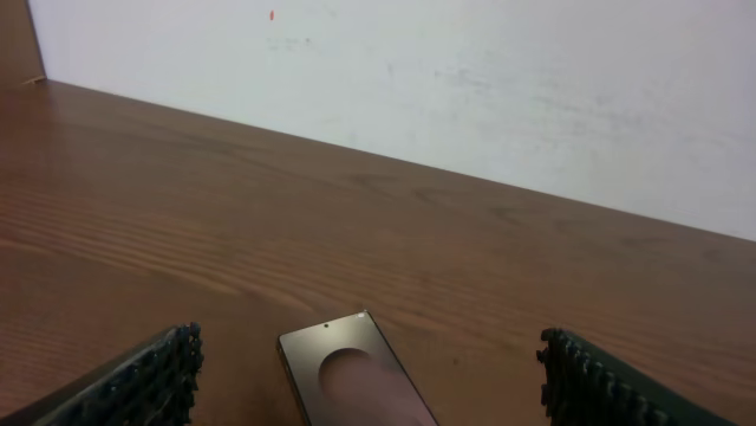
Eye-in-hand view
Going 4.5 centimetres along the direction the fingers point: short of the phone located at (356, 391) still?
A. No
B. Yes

B.

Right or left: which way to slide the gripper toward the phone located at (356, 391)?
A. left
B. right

A.

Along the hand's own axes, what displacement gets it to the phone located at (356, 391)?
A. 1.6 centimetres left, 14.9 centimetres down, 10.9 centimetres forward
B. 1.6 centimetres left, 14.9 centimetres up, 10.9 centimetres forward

A.

